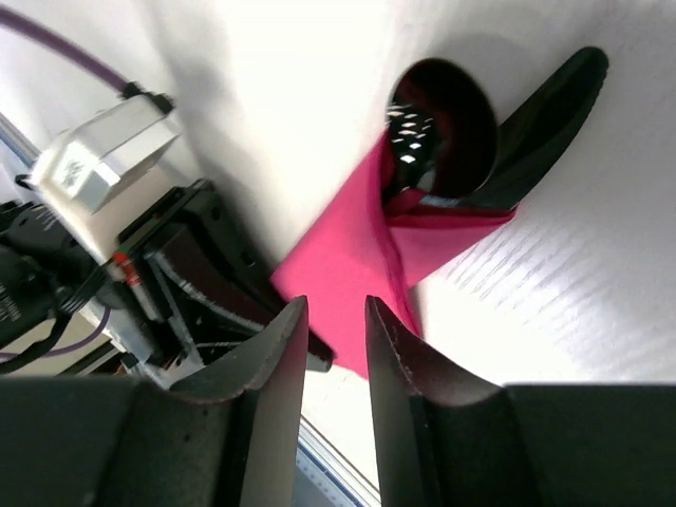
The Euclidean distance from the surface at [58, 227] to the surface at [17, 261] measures 31 millimeters.
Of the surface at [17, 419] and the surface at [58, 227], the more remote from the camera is the surface at [58, 227].
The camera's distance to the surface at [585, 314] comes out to 138 millimeters.
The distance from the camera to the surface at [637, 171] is 107 millimeters.
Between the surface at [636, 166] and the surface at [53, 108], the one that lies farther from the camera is the surface at [53, 108].
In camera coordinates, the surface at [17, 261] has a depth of 219 millimeters.
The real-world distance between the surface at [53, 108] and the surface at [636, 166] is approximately 448 millimeters.
